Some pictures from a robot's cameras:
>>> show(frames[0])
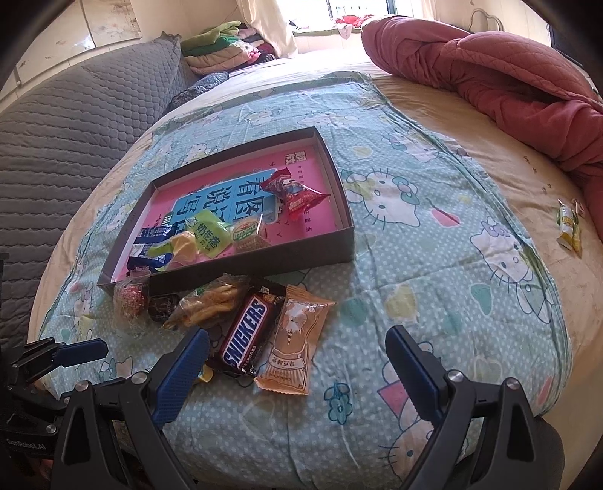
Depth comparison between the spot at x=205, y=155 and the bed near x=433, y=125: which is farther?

the spot at x=205, y=155

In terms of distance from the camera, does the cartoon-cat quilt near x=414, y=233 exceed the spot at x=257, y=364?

yes

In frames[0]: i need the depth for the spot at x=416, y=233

approximately 7.8 inches

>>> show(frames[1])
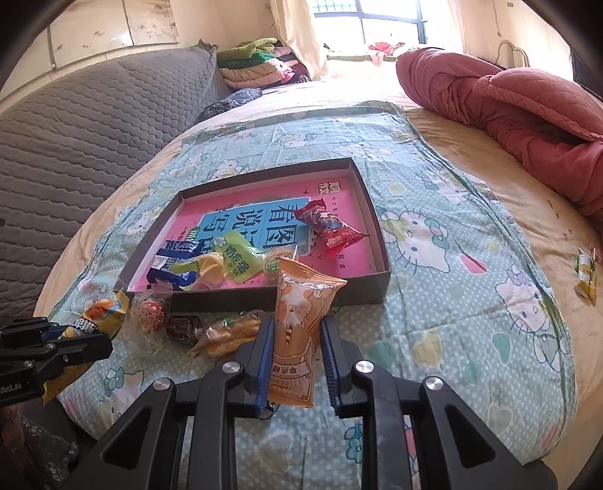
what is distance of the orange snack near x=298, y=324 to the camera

approximately 4.3 inches

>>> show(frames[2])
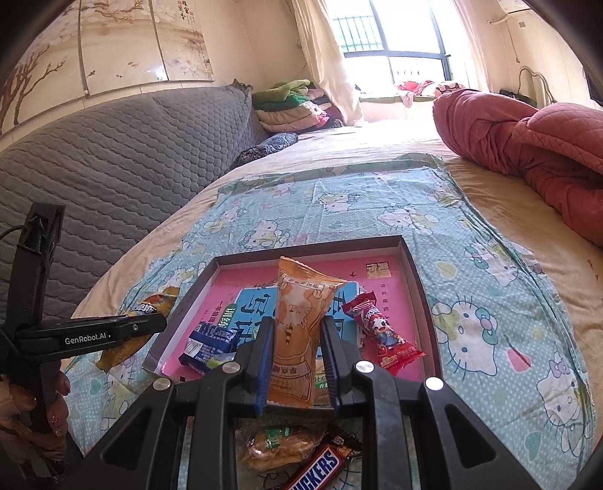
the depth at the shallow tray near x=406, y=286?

approximately 10.2 inches

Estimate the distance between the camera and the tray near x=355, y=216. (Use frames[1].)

approximately 10.4 inches

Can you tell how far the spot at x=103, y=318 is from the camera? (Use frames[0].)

approximately 8.2 inches

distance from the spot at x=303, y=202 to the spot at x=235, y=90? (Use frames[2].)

approximately 60.0 inches

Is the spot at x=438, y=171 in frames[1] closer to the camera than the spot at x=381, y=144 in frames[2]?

yes

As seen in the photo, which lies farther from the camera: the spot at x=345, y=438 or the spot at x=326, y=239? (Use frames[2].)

the spot at x=326, y=239

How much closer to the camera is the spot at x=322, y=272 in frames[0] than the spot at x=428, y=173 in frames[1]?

4.9 inches

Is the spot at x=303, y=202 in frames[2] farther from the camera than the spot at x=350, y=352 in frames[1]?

yes

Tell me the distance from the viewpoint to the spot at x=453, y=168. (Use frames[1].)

approximately 12.1 inches

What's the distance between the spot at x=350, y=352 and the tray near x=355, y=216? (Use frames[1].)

approximately 8.0 inches

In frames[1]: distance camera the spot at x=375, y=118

approximately 21.0 inches

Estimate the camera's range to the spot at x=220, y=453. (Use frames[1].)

approximately 1.6 inches

